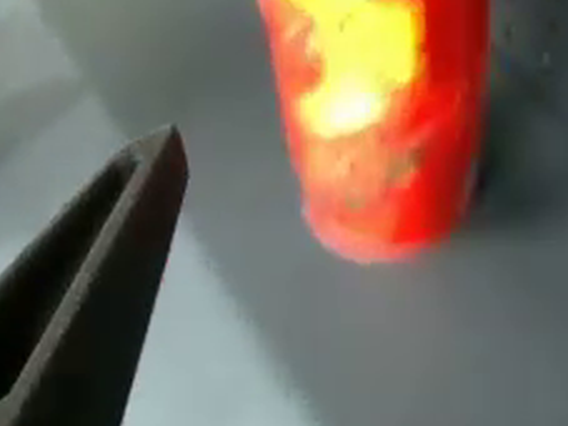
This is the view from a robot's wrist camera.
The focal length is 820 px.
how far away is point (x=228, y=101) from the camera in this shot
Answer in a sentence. From the lens, point (x=228, y=101) is about 36.5 cm away.
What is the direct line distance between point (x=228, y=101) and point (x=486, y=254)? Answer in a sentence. Point (x=228, y=101) and point (x=486, y=254) are 13.2 cm apart.
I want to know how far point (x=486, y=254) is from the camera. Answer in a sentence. Seen from the camera, point (x=486, y=254) lies at a depth of 30.9 cm.
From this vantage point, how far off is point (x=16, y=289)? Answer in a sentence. Point (x=16, y=289) appears at a camera distance of 9.7 cm.
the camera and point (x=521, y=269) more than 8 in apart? Yes
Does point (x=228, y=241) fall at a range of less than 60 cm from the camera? Yes
